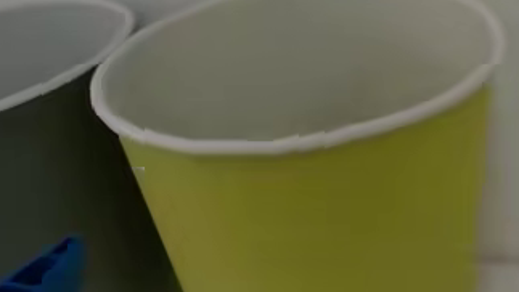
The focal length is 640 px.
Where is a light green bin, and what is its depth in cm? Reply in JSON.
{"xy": [326, 273], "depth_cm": 27.5}
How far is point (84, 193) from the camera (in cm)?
35.2
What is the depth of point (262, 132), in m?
0.429
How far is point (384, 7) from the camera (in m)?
0.403
